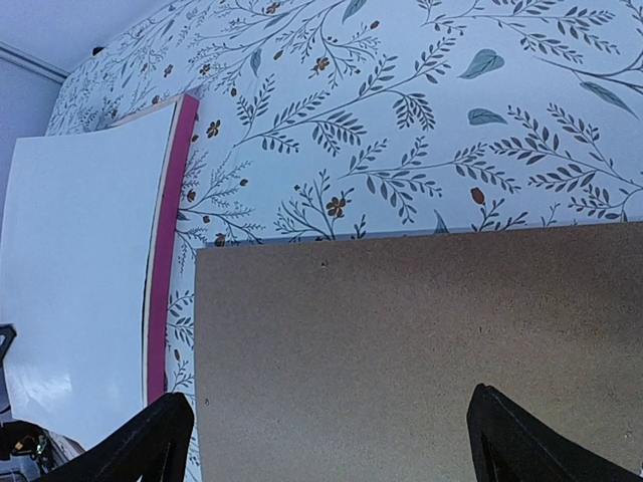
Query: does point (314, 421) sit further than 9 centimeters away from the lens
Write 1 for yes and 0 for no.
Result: 1
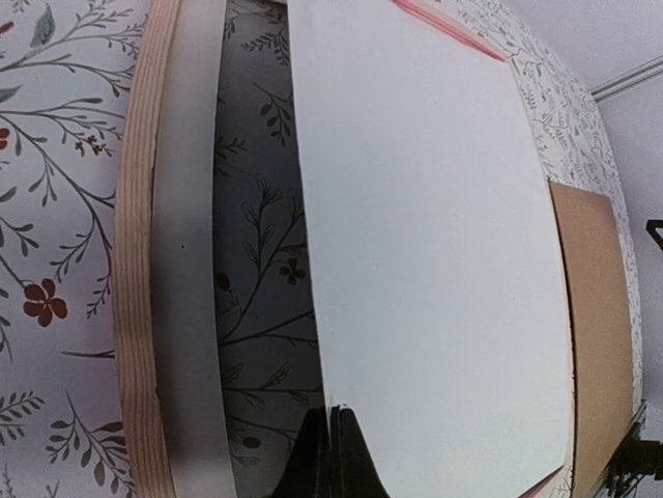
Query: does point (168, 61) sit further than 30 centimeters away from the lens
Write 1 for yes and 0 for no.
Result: 0
